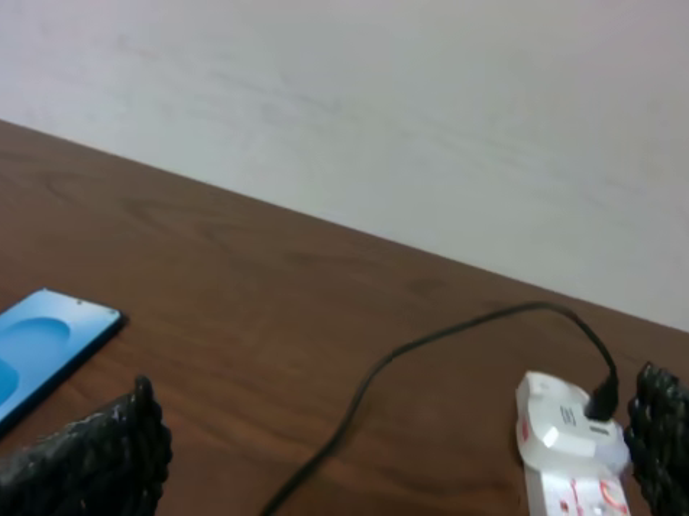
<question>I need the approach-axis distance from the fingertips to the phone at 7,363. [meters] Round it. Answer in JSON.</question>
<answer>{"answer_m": 0.18}</answer>
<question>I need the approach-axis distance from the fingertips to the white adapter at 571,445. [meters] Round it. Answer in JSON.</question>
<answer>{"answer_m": 0.17}</answer>
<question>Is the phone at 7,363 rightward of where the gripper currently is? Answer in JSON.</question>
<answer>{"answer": false}</answer>
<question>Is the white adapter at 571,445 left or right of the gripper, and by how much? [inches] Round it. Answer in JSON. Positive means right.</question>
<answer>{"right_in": 5}</answer>
